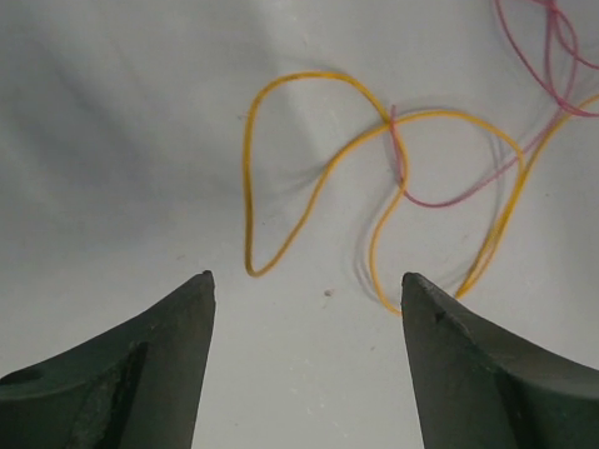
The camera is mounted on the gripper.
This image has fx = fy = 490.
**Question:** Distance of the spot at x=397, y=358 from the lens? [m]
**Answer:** I'd say 0.249 m.

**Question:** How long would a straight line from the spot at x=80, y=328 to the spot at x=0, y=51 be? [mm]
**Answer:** ~92 mm

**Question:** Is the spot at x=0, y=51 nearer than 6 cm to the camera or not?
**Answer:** No

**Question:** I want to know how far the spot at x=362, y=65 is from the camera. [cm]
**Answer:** I'd say 17.3 cm.

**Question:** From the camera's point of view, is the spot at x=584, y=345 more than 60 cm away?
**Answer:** No

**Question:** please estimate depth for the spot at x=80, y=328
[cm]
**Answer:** Close to 17.2 cm.

